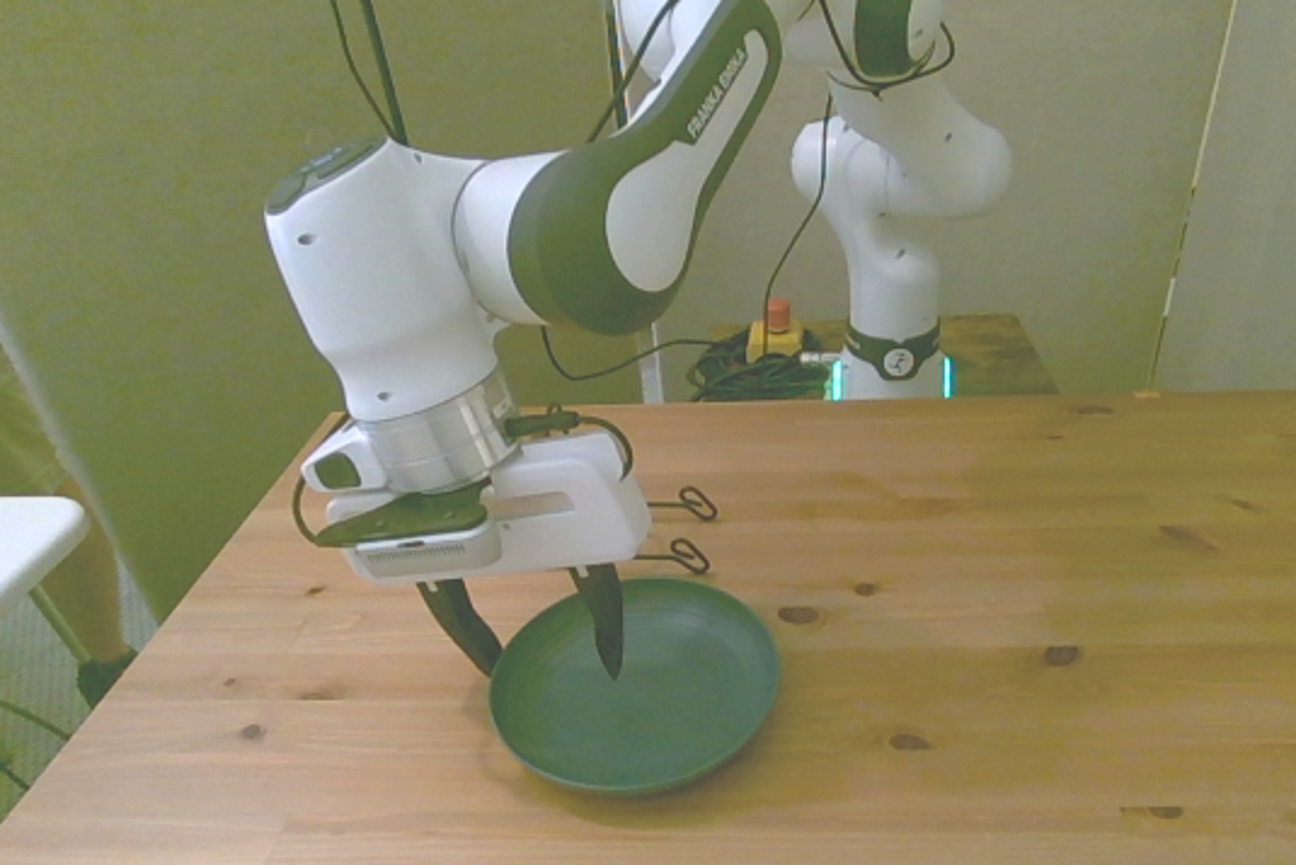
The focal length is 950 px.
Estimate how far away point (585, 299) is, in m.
0.488
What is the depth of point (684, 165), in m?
0.520
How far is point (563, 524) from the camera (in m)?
0.556
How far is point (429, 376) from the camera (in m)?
0.506
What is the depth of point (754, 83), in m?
0.580
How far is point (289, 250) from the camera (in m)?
0.472
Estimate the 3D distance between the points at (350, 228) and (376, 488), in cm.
15.4
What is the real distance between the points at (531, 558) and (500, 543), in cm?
2.1
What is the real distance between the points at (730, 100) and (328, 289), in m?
0.250
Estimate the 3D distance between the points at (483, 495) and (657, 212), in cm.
19.6
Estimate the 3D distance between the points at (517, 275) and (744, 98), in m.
0.184
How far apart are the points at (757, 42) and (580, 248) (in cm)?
20.7
